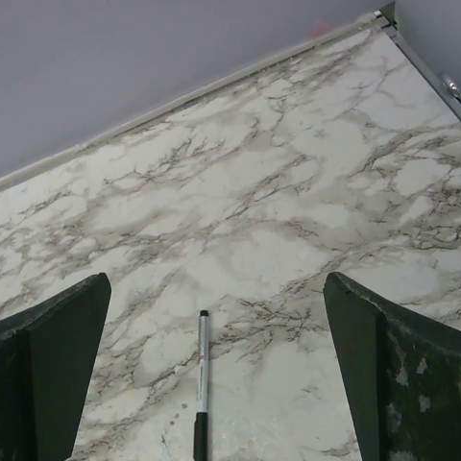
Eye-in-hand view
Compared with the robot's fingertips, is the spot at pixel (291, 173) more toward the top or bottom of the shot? The spot at pixel (291, 173) is closer to the top edge than the robot's fingertips.
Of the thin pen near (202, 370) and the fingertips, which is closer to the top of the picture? The fingertips are closer to the top edge than the thin pen near (202, 370).
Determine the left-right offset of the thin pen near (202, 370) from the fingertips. Estimate: 21 mm to the left.
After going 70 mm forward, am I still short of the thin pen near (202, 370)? Nope
